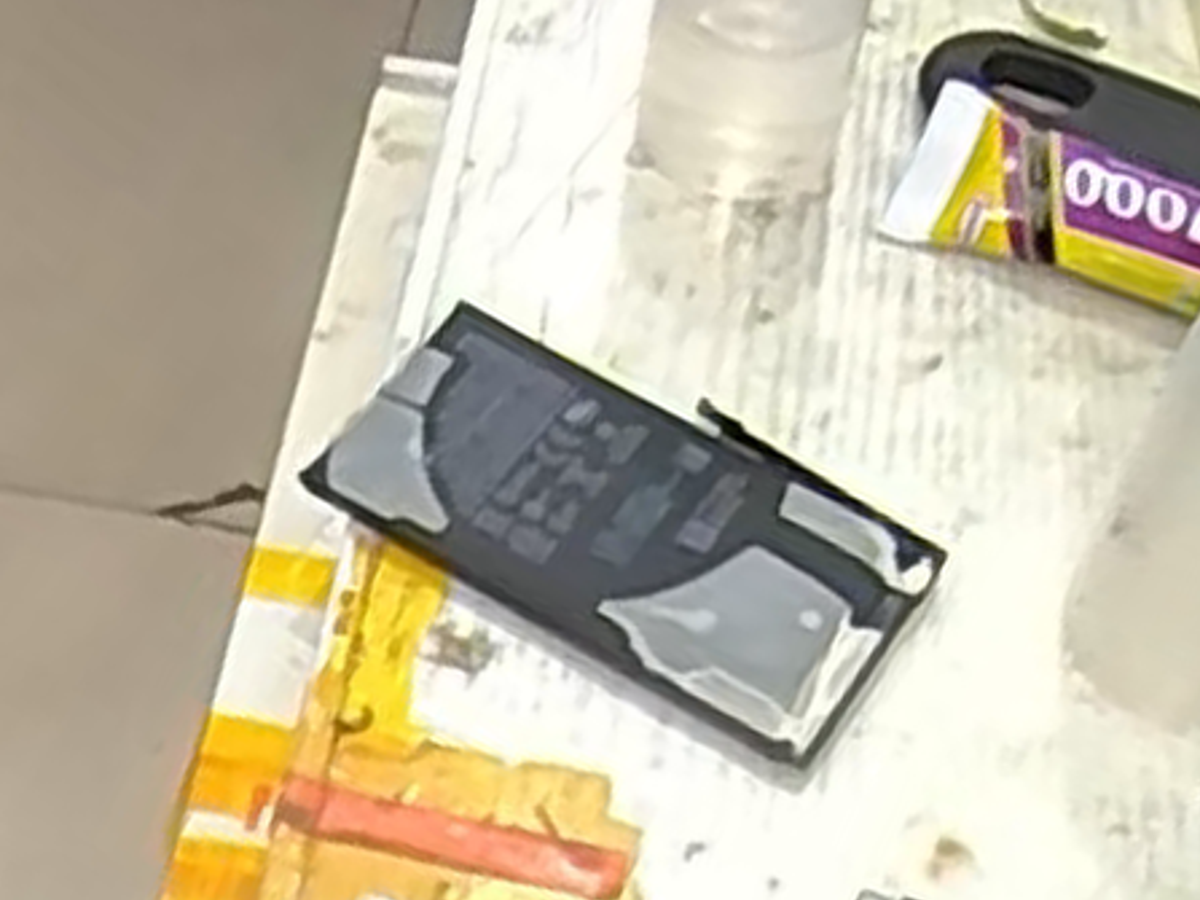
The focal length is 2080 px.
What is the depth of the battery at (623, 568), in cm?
31.1
